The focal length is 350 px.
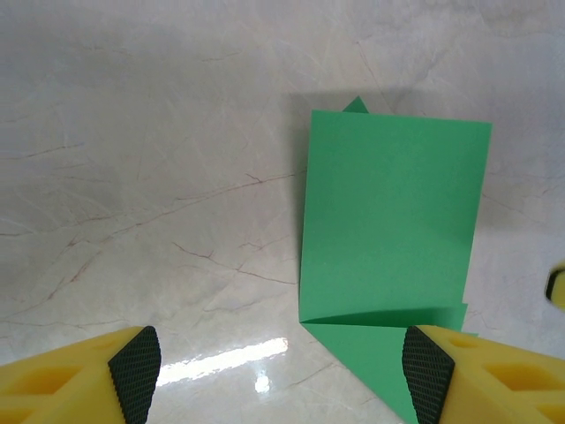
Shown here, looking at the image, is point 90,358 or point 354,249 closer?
point 90,358

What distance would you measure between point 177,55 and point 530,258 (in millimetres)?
300

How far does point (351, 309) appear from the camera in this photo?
0.579 ft

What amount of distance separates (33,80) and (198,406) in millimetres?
136

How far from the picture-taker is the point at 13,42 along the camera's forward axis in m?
0.11

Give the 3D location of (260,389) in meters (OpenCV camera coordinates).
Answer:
(-0.008, 0.080, 0.158)

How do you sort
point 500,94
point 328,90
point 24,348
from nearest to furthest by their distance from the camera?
point 24,348, point 328,90, point 500,94

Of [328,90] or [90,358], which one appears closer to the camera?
[90,358]

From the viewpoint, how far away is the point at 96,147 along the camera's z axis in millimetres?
121

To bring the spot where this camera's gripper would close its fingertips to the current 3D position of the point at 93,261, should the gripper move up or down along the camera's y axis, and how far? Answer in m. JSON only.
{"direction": "up", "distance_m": 0.018}

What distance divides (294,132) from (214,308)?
8.6 centimetres

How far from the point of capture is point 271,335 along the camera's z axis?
0.524 feet

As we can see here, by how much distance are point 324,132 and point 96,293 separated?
0.377ft

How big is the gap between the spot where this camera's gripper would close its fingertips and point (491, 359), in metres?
0.05

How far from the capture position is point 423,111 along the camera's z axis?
206mm

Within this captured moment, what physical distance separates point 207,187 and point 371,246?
87 mm

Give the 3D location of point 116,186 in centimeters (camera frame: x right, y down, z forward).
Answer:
(-5.8, -1.0, 12.5)

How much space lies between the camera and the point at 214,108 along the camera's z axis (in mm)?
142

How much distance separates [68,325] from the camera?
0.12 m

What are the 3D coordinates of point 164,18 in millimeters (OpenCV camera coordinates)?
(-43, -74, 131)

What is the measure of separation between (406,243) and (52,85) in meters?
0.17

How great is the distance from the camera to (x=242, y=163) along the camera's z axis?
149 mm

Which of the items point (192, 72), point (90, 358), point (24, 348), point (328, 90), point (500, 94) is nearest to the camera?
point (90, 358)

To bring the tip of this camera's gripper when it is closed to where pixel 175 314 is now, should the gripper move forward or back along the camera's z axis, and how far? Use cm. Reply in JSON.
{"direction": "forward", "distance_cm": 4.4}

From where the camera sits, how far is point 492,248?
0.817ft

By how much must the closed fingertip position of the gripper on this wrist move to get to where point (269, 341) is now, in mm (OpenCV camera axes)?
(-4, 24, 66)

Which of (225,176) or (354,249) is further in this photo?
(354,249)
